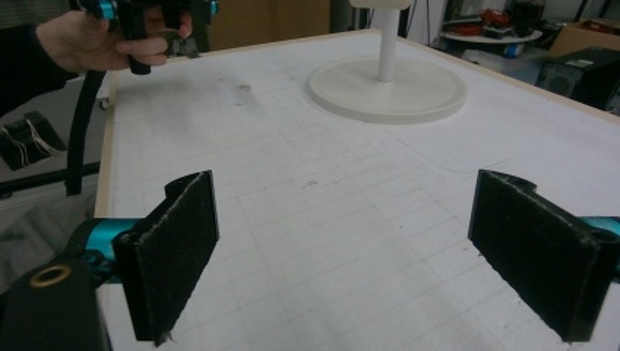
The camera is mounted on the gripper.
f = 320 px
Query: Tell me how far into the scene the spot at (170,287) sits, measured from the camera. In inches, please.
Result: Roughly 2.8 in.
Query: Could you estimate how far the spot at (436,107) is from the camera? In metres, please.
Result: Roughly 0.357 m.
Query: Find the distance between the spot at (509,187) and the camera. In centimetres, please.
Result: Roughly 8.1 cm.
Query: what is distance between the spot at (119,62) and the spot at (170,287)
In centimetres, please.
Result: Roughly 41.6 cm.
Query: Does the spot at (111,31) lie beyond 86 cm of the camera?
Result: No.
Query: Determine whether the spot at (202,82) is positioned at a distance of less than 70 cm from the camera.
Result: Yes.
